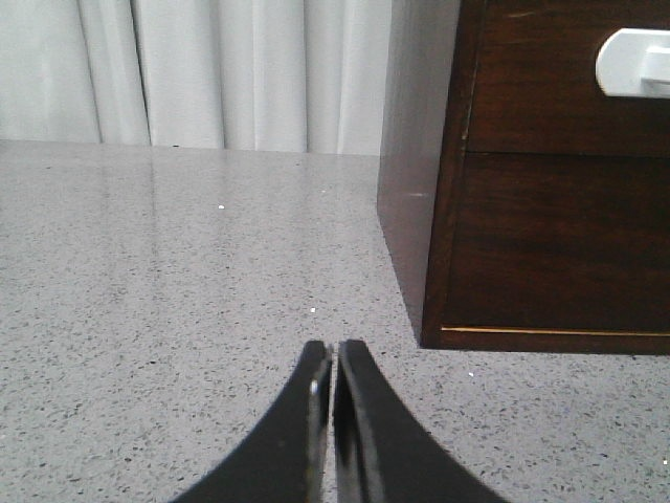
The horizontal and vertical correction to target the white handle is 14.0 cm to the right and 6.0 cm up.
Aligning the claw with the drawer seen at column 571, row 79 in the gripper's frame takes 11.4 cm to the right and 5.2 cm up.
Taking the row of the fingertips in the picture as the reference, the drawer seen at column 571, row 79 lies above it.
